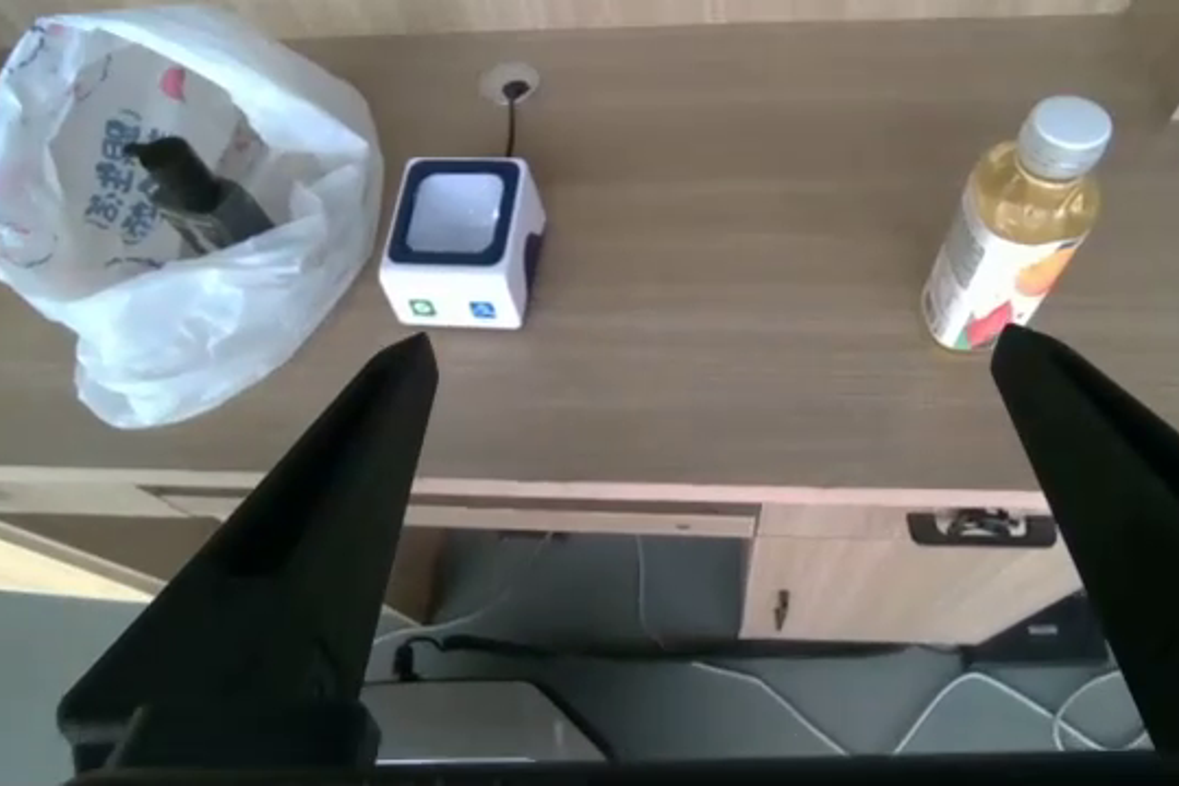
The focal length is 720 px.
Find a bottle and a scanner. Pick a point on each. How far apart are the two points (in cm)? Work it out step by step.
Bottle: at (1007, 230), depth ≈ 39.2 cm
Scanner: at (461, 241), depth ≈ 50.1 cm
Offset across the image ≈ 33.0 cm
Depth offset = 50.1 - 39.2 = 10.9 cm
Total distance = √(offset across the image² + depth offset²) = √(33.0² + 10.9²) = 34.8 cm
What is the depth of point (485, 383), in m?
0.512
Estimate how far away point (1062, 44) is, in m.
0.658
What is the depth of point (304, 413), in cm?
51.1
